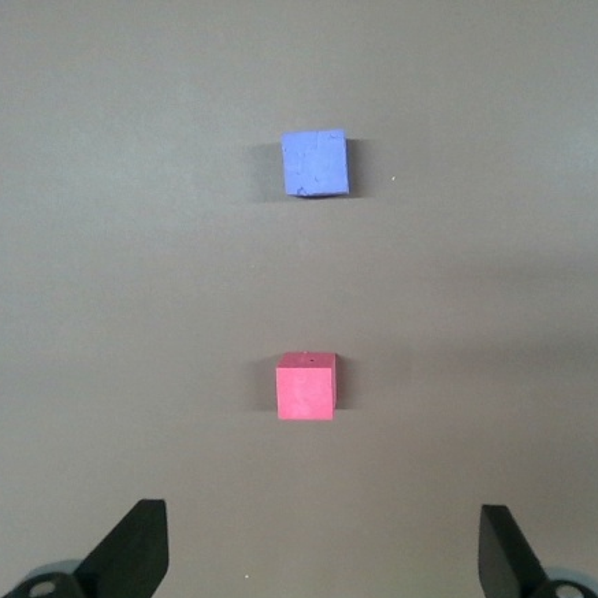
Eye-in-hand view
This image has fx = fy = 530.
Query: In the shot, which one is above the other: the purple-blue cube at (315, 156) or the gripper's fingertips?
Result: The purple-blue cube at (315, 156)
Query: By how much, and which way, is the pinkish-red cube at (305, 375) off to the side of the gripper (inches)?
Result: 1.8 to the left
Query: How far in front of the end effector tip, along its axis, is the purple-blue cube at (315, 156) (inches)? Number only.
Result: 14.6
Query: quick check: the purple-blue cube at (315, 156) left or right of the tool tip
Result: left
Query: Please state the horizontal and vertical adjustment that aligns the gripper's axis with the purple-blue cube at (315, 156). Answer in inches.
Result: 1.2 to the left; 8.0 up
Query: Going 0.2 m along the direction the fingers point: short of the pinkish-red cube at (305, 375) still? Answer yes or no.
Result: Yes
